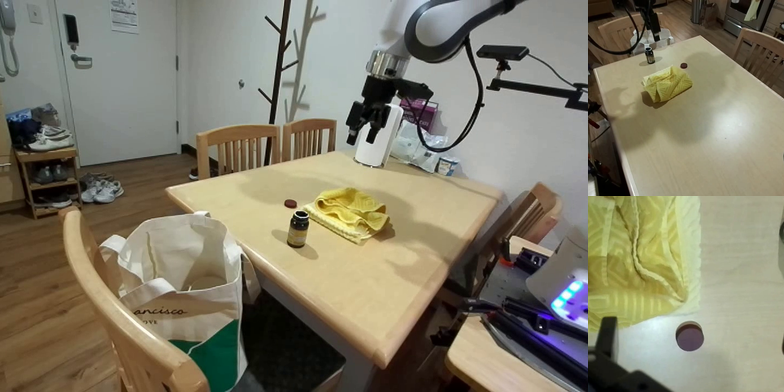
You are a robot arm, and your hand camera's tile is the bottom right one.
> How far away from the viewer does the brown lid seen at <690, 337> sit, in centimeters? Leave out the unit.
44.5
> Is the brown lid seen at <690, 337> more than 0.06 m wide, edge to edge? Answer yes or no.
No
